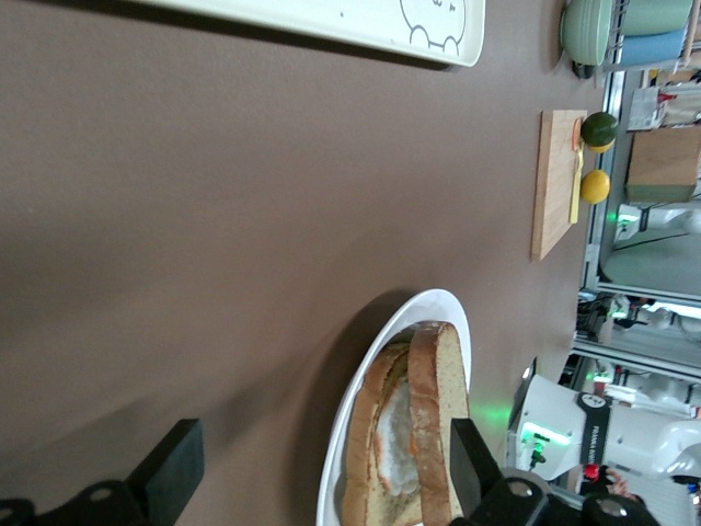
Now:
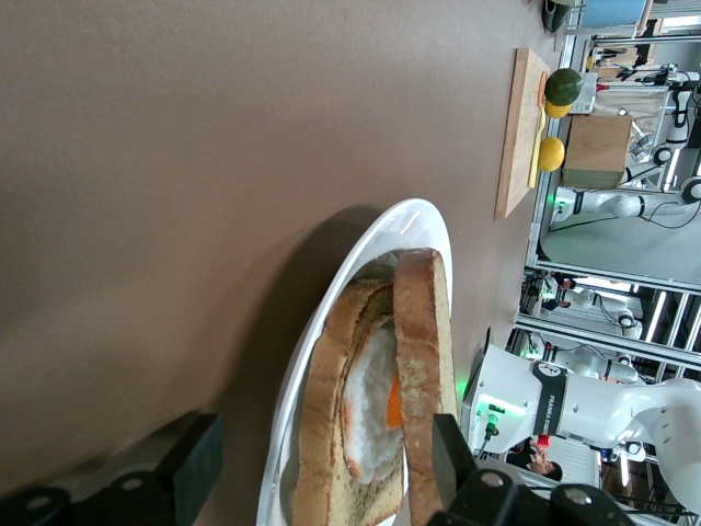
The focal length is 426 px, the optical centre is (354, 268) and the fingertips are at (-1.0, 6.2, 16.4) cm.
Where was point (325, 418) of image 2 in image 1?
[363, 447]
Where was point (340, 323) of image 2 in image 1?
[373, 380]
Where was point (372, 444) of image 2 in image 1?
[399, 466]
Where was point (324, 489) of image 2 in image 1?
[363, 496]
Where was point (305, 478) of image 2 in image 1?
[350, 488]
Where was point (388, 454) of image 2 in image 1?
[414, 474]
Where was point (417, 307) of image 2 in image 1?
[423, 373]
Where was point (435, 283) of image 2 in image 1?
[438, 353]
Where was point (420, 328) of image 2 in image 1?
[425, 387]
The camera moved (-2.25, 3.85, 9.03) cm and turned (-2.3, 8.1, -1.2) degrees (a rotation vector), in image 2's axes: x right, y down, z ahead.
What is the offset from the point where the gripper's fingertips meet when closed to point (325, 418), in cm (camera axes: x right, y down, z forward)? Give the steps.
Same point in image 1: (363, 447)
Lens distortion: small
Corrected for the turn = (363, 447) rotated by (2.3, -8.1, 1.2) degrees = (299, 428)
Disparity in x = 299 − 325 = -26 px
Pixels from centre = 299 − 354 = -55 px
Depth = (focal length × move right − pixels from centre × move ahead) / disparity = (426 × (-2.25) − (-55) × 9.03) / (-26) = (-958.5 − (-496.65)) / (-26) = -461.85 / (-26) = 17.8 cm
Right of the camera = (x − centre x) × depth / focal length = (325 − 354) × 17.8 / 426 = -1.2 cm
Down from the camera = (y − centre y) × depth / focal length = (418 − 268) × 17.8 / 426 = 6.3 cm
Offset = (right, down, depth) − fingertips = (-1.2, 6.3, 17.8) − (-1.0, 6.2, 16.4) = (-0.2, 0.1, 1.4) cm
Is that point where the fingertips would close? maybe
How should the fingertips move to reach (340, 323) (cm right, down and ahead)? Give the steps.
Same point in image 1: (373, 380)
Lens distortion: small
Corrected for the turn = (373, 380) rotated by (2.3, -8.1, 1.2) degrees = (311, 362)
Disparity in y = 362 − 323 = 39 px
Pixels from centre = 362 − 268 = 94 px
Depth = (focal length × move down − pixels from centre × move ahead) / disparity = (426 × 3.85 − 94 × 9.03) / 39 = (1640.1 − 848.82) / 39 = 791.28 / 39 = 20.3 cm
Right of the camera = (x − centre x) × depth / focal length = (340 − 354) × 20.3 / 426 = -0.7 cm
Down from the camera = (y − centre y) × depth / focal length = (323 − 268) × 20.3 / 426 = 2.6 cm
Offset = (right, down, depth) − fingertips = (-0.7, 2.6, 20.3) − (-1.0, 6.2, 16.4) = (0.3, -3.6, 3.9) cm
Is that point where the fingertips would close? no
